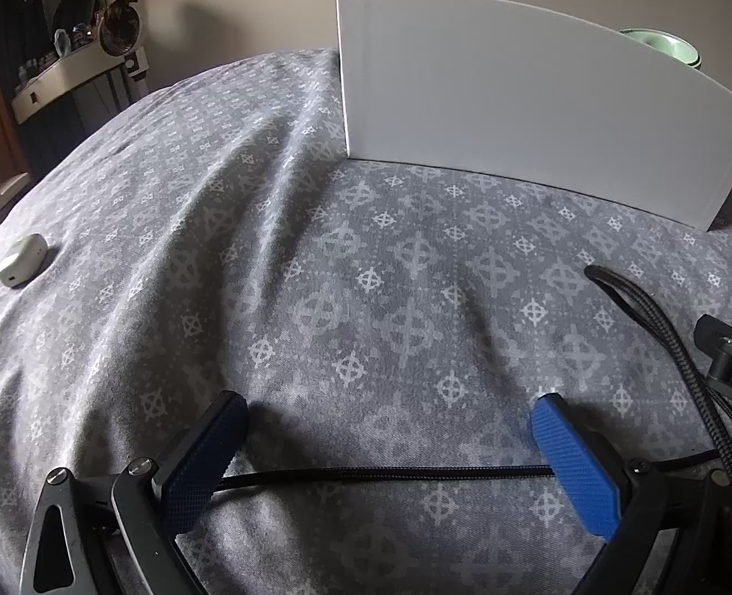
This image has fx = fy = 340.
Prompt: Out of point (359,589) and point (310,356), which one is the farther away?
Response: Point (310,356)

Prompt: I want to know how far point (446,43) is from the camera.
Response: About 14.5 cm

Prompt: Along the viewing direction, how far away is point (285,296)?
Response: About 14.9 cm

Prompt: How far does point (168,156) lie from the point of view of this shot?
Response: About 25.3 cm

